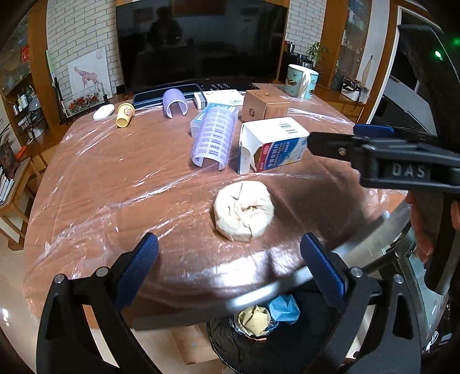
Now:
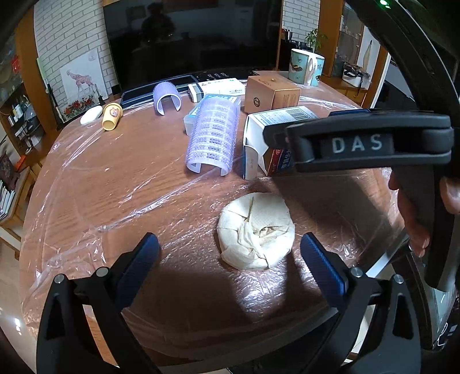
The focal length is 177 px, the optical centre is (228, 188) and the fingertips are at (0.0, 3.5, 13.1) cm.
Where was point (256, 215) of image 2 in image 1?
[244, 197]
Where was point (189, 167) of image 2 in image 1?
[194, 161]
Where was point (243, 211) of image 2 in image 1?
[234, 193]
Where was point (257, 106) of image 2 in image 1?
[252, 116]
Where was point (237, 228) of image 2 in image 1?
[229, 204]
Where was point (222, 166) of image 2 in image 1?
[220, 161]
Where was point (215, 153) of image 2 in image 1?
[215, 150]
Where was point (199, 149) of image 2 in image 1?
[203, 146]
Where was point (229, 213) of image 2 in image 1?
[223, 194]
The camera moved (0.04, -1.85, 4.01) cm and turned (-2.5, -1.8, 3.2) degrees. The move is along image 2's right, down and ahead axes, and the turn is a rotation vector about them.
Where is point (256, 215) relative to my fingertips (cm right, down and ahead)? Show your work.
Same point in image 1: (244, 197)
Lens distortion: small
With the camera's turn undone = (244, 197) rotated by (2.5, 1.8, -3.2) degrees = (250, 188)
Shift in y = 188 - 215 = -27 px
Pixels from centre = 188 - 188 = 0 px
Depth = (focal length * move down - pixels from centre * move ahead) / shift = (177 * (-1.85) - 0 * 4.01) / (-27) = (-327.45 - 0) / (-27) = -327.45 / (-27) = 12.1 cm
Right of the camera = (x - centre x) * depth / focal length = (256 - 228) * 12.1 / 177 = 1.9 cm
Down from the camera = (y - centre y) * depth / focal length = (215 - 188) * 12.1 / 177 = 1.8 cm
From the fingertips = (right, down, depth) - fingertips = (1.9, 1.8, 12.1) - (0.0, 3.5, 13.1) = (1.9, -1.7, -1.0) cm
Between the fingers? maybe
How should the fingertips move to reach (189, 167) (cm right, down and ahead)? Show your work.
Same point in image 1: (194, 161)
Lens distortion: small
With the camera's turn undone = (194, 161) rotated by (2.5, 1.8, -3.2) degrees = (198, 155)
Shift in y = 155 - 167 = -12 px
Pixels from centre = 155 - 188 = -33 px
Depth = (focal length * move down - pixels from centre * move ahead) / shift = (177 * (-1.85) - (-33) * 4.01) / (-12) = (-327.45 - (-132.33)) / (-12) = -195.12 / (-12) = 16.3 cm
Right of the camera = (x - centre x) * depth / focal length = (189 - 228) * 16.3 / 177 = -3.6 cm
Down from the camera = (y - centre y) * depth / focal length = (167 - 188) * 16.3 / 177 = -1.9 cm
From the fingertips = (right, down, depth) - fingertips = (-3.6, -1.9, 16.3) - (0.0, 3.5, 13.1) = (-3.6, -5.4, 3.2) cm
Between the fingers? no
